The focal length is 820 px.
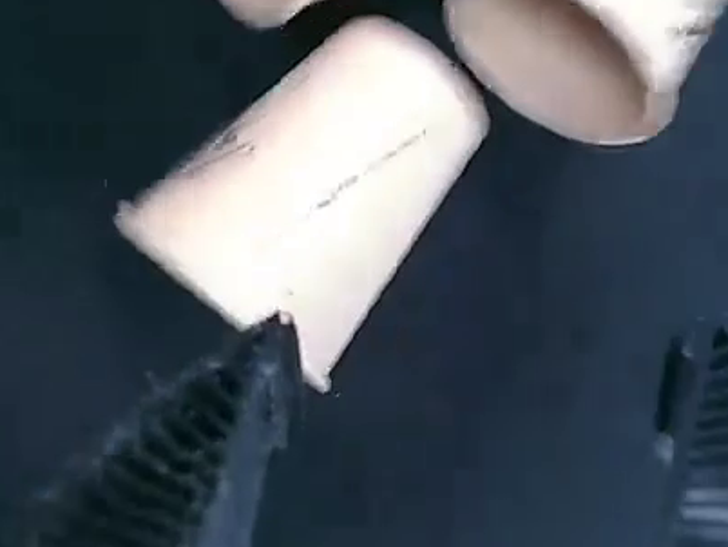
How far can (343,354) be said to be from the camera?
31.1 centimetres

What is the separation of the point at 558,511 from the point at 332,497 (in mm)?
134

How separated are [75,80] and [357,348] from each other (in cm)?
14.2

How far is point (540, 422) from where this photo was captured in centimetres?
38.0

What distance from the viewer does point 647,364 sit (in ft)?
1.325

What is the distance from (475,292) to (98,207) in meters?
0.155

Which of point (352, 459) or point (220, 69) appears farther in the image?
point (352, 459)

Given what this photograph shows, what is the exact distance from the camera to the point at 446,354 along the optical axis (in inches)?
13.28

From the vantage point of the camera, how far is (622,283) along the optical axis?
375 millimetres

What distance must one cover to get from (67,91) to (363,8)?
3.85 inches

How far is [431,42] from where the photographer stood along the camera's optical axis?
283 millimetres

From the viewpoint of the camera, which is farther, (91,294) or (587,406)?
(587,406)

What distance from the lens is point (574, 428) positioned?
39.3 centimetres

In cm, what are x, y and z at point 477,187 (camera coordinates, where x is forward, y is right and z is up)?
(31.5, 4.4, 3.3)

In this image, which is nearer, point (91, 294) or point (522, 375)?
point (91, 294)

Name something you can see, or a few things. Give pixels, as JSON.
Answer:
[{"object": "fallen cups", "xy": [316, 191]}]

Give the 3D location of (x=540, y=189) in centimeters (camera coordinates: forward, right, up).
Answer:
(33.2, 7.2, 3.4)

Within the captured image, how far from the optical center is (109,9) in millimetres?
228
